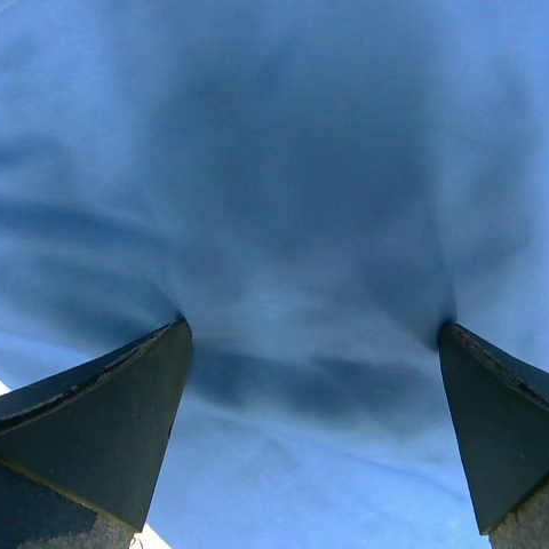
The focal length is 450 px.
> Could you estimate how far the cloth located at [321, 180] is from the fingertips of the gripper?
approx 5.0 cm
